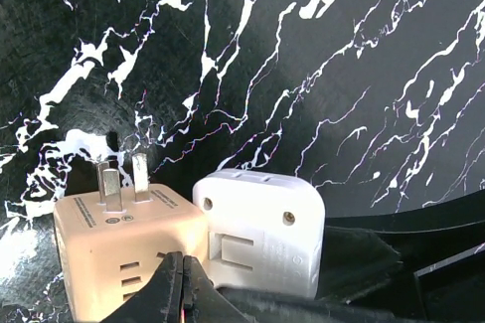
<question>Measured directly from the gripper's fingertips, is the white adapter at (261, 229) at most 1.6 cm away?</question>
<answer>no</answer>
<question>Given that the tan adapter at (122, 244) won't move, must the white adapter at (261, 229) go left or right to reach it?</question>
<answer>left</answer>
